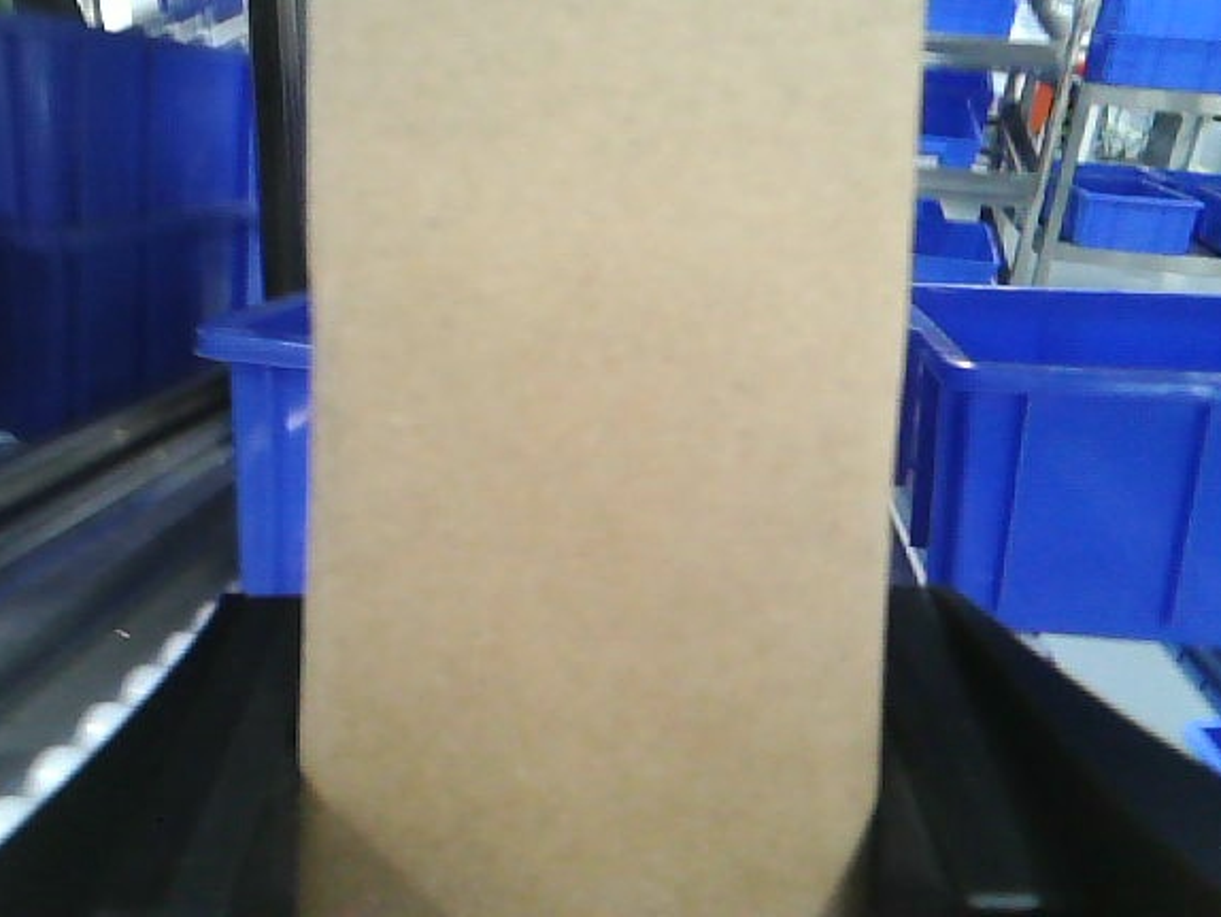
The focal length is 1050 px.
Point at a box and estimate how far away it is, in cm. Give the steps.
Location: (596, 384)
Endpoints: (312, 403), (895, 409)
Span in the image = √((895 - 312)² + (409 - 403)²) = 583 px
Physical span ≈ 4.7 cm
Depth = focal length × physical span / span in the image = 1050 × 4.7 / 583 = 8.5 cm
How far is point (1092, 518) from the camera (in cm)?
61.7
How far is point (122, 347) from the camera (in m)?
0.870
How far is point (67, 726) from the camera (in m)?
0.477
